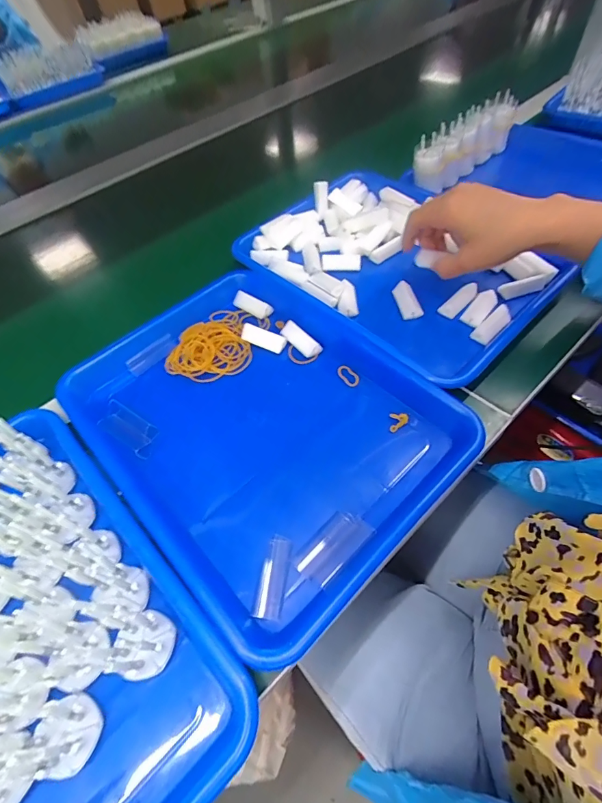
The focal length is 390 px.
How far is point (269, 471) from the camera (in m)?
0.340
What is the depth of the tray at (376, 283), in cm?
45.8
